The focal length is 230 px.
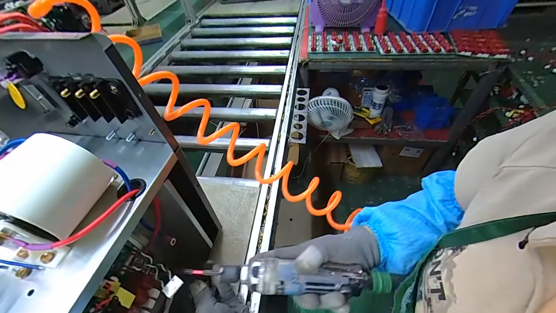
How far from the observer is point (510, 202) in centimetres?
21.2

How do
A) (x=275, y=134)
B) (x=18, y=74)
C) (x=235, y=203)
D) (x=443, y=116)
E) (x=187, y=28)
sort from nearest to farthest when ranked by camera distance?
(x=18, y=74) → (x=235, y=203) → (x=275, y=134) → (x=443, y=116) → (x=187, y=28)

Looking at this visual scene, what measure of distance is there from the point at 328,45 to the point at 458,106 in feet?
2.771

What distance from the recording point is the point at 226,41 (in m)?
1.174

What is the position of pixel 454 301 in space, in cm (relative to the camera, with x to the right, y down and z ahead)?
(16.4, 13.5, 21.8)

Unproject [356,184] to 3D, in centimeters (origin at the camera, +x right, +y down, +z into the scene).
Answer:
(45.1, 16.3, 134.9)

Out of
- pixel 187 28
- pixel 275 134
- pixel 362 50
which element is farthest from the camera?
pixel 187 28

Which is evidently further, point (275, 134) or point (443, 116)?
point (443, 116)

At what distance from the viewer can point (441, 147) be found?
3.842ft

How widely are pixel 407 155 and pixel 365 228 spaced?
1.102m

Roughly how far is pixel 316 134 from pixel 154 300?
1004 millimetres

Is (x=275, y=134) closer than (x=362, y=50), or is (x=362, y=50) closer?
(x=275, y=134)

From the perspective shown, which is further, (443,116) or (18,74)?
(443,116)

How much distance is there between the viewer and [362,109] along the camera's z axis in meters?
1.251

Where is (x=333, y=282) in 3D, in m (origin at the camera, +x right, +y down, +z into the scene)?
(0.069, 0.156, 0.292)

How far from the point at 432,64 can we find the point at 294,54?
549 mm

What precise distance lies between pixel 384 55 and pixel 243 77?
55.9 centimetres

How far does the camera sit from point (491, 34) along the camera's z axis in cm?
90.4

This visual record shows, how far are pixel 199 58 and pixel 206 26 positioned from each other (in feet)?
1.138

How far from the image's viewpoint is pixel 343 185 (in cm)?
134.1

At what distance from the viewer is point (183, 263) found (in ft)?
1.376

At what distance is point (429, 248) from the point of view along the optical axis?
0.310 m

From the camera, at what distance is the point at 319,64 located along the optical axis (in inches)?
36.52
